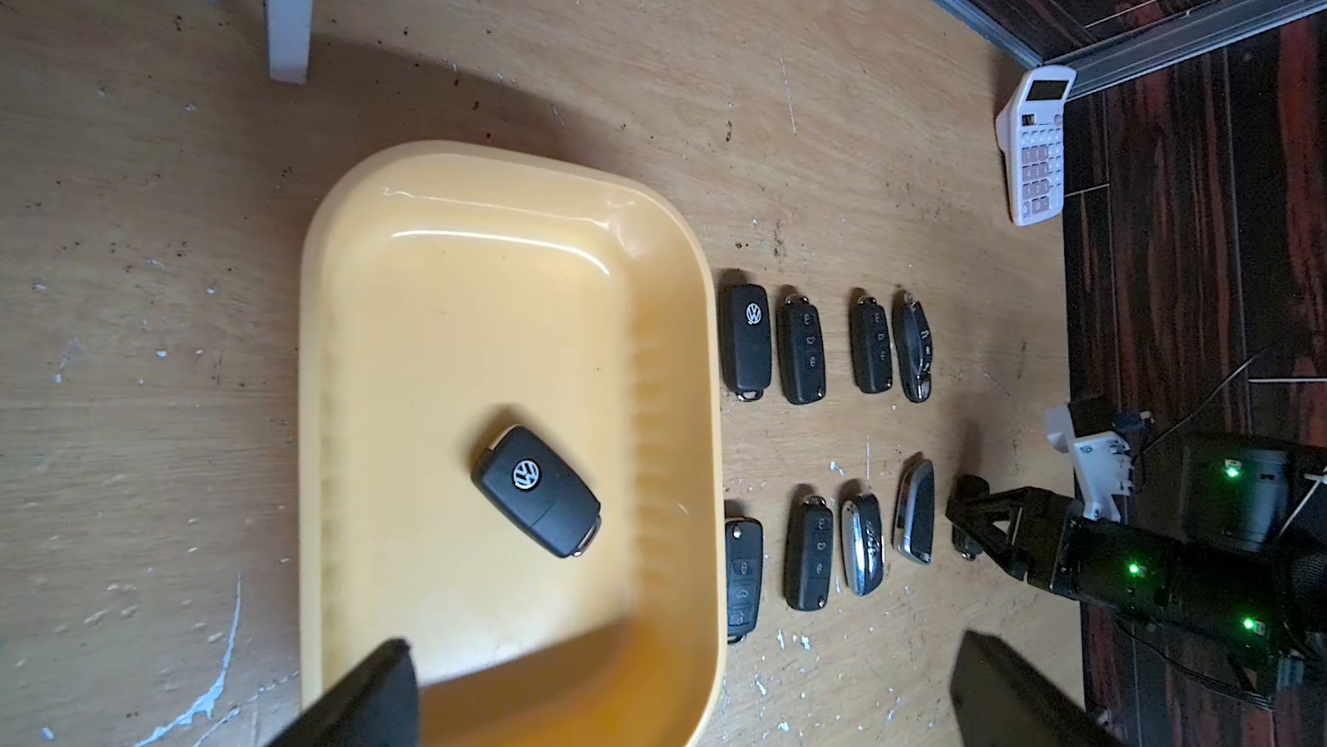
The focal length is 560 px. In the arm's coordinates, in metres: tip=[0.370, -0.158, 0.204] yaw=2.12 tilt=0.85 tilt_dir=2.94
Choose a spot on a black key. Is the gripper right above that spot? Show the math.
Black key: at (868, 317)
Going straight down, the gripper lands at: (412, 512)
Offset right in the image ≈ 0.317 m
Offset up in the image ≈ 0.107 m
Image right, in the arm's axes = (cos(yaw), sin(yaw)) = (cos(2.12), sin(2.12)) = (-0.522, 0.853)
Image up, in the arm's axes = (-sin(yaw), cos(yaw)) = (-0.853, -0.522)
Move = offset right * image right + offset up * image up = 0.317 * (-0.522, 0.853) + 0.107 * (-0.853, -0.522) = (-0.257, 0.215) m
New position = tip + move = (0.370, -0.158) + (-0.257, 0.215) = (0.113, 0.057) m
Length of the move = sqrt((-0.257)^2 + 0.215^2) = 0.335 m
Lined up (within 0.02 m)? 0.335 >= 0.02, so no
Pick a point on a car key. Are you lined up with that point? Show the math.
Car key: at (523, 477)
Going straight down, the gripper lands at: (412, 512)
Offset right in the image ≈ 0.043 m
Offset up in the image ≈ 0.012 m
Image right, in the arm's axes = (cos(yaw), sin(yaw)) = (cos(2.12), sin(2.12)) = (-0.522, 0.853)
Image up, in the arm's axes = (-sin(yaw), cos(yaw)) = (-0.853, -0.522)
Move = offset right * image right + offset up * image up = 0.043 * (-0.522, 0.853) + 0.012 * (-0.853, -0.522) = (-0.033, 0.030) m
New position = tip + move = (0.370, -0.158) + (-0.033, 0.030) = (0.337, -0.128) m
Length of the move = sqrt((-0.033)^2 + 0.030^2) = 0.045 m
Lined up (within 0.02 m)? 0.045 >= 0.02, so no
